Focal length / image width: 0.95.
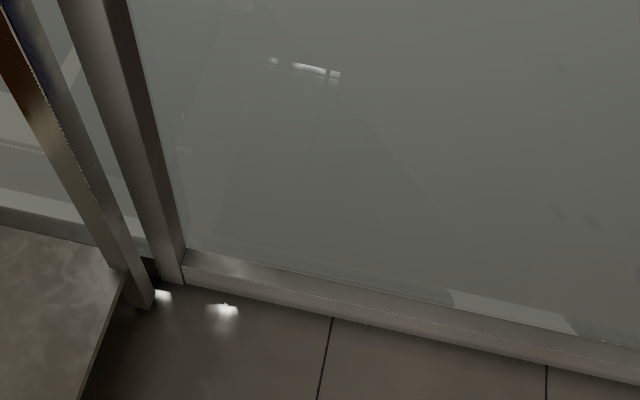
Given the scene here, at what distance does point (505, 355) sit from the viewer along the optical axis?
3.652ft

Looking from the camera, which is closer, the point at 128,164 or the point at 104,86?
the point at 104,86

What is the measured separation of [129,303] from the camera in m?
1.094

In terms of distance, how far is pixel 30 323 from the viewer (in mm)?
865

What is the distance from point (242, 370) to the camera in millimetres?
1059

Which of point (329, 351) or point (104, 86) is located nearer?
point (104, 86)

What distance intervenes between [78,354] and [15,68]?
481 mm

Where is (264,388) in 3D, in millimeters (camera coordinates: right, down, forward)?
(-95, 323, 1049)

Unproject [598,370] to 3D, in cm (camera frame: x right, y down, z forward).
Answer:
(49.3, 30.2, 108.3)

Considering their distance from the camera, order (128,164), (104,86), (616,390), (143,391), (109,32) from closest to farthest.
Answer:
(109,32), (104,86), (128,164), (143,391), (616,390)

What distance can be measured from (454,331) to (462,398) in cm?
12.4

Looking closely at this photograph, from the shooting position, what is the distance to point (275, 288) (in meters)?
1.047

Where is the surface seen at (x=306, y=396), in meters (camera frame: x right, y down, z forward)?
(-0.023, 0.337, 1.049)

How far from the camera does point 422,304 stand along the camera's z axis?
1052 millimetres

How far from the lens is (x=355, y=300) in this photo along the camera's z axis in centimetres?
104.3

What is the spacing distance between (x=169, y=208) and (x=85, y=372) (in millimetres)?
252

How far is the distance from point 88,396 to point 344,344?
0.442m

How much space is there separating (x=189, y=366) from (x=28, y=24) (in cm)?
71.2

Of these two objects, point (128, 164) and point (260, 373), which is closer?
point (128, 164)

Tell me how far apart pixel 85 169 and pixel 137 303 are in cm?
45.2

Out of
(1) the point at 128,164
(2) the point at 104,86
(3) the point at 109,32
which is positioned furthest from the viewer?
(1) the point at 128,164

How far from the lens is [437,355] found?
1.105 metres

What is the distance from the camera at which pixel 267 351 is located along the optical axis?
3.538 feet
